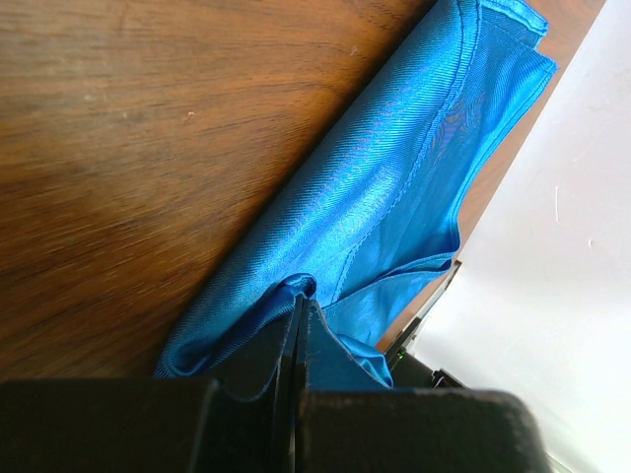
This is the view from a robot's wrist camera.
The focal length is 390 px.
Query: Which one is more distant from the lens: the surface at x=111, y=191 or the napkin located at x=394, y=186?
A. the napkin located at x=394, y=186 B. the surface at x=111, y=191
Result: A
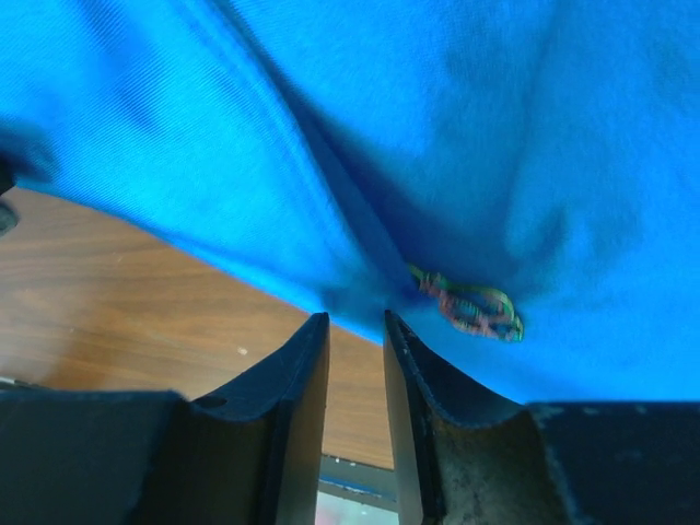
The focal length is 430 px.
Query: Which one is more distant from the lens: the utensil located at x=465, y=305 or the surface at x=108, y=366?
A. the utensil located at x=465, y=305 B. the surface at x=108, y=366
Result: B
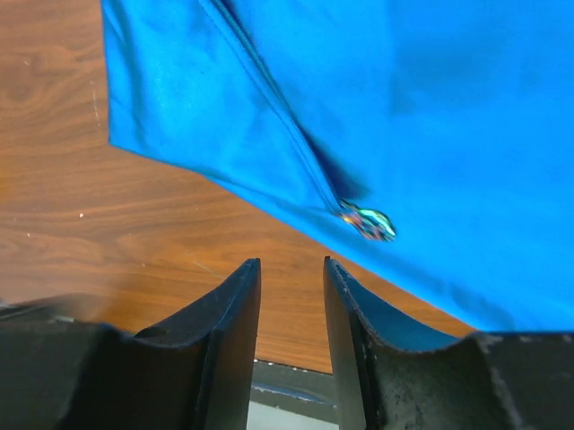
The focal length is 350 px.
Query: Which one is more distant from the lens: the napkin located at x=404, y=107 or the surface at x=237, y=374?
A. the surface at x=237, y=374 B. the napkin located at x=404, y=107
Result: B
